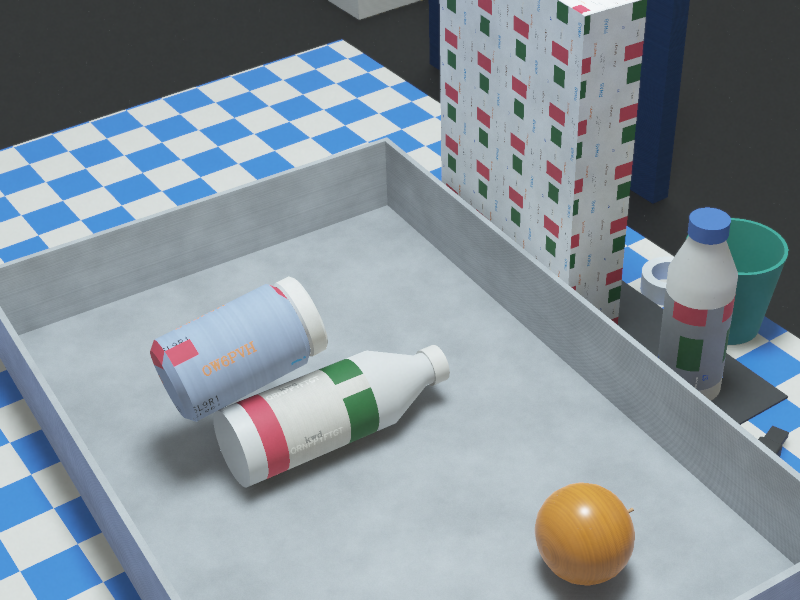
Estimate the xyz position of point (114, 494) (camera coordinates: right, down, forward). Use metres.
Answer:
(-0.191, 0.130, 0.890)

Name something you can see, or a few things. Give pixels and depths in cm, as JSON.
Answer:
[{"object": "jar", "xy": [238, 347], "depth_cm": 95.5}]

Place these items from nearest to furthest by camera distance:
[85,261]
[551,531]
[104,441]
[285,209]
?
[551,531] < [104,441] < [85,261] < [285,209]

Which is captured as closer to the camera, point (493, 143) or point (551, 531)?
point (551, 531)

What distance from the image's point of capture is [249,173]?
1358 millimetres

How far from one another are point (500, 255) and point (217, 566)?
1.217 ft

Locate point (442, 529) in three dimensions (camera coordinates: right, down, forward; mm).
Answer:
(31, 165, 954)

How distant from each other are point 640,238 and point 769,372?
0.212 metres

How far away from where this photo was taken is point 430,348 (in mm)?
1048

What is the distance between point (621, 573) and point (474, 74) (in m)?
0.422

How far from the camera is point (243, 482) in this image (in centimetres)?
98.5

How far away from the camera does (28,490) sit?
3.286 ft

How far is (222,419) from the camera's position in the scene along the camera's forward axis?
0.976 metres

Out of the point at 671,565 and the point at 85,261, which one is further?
the point at 85,261

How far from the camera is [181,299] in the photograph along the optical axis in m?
1.184

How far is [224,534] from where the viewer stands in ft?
3.137

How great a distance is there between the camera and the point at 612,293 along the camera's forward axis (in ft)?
3.605

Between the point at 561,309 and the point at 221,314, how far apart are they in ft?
0.927
